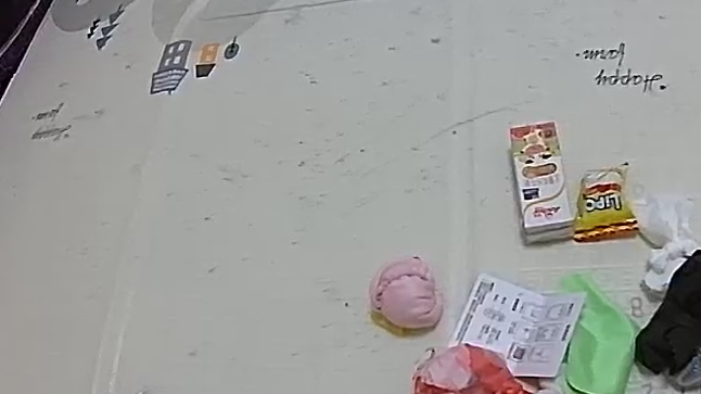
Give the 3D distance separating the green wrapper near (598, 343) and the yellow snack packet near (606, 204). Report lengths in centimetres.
It comes to 15 centimetres.
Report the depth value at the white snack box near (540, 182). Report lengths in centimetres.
Estimated at 67 centimetres.
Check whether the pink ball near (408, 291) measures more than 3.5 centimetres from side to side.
Yep.
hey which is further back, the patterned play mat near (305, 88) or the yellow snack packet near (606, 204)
the patterned play mat
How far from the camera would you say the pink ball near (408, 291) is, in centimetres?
Maybe 62 centimetres.
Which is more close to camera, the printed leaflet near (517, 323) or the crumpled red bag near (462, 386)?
Looks like the crumpled red bag.
